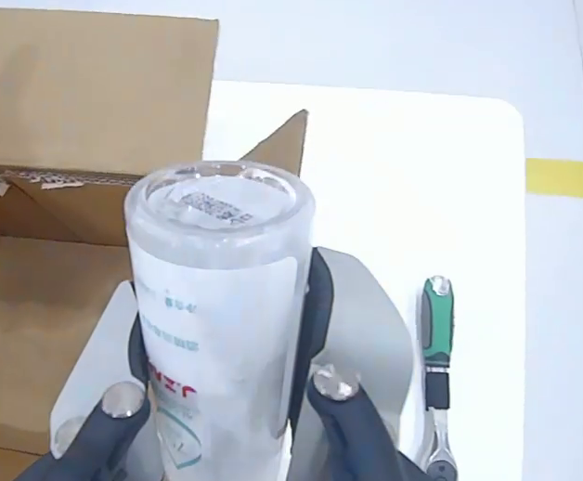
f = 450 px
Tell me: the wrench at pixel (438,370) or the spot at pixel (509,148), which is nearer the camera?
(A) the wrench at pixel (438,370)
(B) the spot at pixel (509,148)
A
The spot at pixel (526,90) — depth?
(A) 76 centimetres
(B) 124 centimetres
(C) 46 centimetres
B
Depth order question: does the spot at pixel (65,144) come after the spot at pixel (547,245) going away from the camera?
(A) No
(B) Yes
A
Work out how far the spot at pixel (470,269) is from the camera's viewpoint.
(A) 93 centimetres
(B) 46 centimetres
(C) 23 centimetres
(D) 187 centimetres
B
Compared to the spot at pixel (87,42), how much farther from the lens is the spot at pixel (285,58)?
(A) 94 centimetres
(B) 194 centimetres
A
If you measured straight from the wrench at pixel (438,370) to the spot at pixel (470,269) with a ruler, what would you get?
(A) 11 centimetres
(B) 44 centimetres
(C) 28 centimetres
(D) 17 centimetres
A
